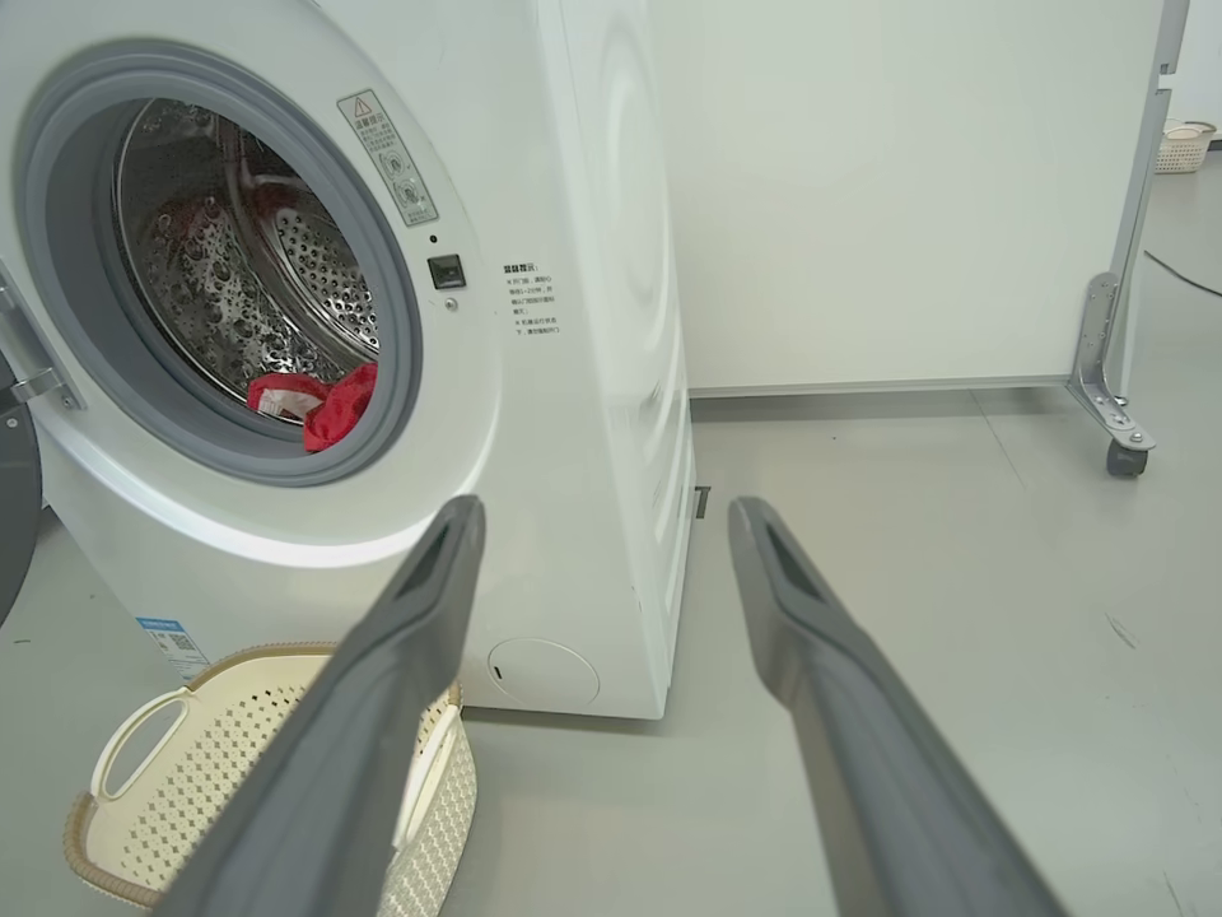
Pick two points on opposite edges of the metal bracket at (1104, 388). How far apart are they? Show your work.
Real size ≈ 20.8 cm
Edges: (1085, 299), (1116, 441)
Apparent size = √((1116 − 1085)² + (441 − 299)²) = 145 px
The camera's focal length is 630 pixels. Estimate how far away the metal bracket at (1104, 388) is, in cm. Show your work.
Distance from the camera = focal length × real size / apparent size = 630 × 20.8 / 145 = 90.4 cm
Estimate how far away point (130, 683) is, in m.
0.83
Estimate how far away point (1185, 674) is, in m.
0.59
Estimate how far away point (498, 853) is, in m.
0.56
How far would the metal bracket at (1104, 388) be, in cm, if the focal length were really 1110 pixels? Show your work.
Distance from the camera = focal length × real size / apparent size = 1110 × 20.8 / 145 = 159.2 cm
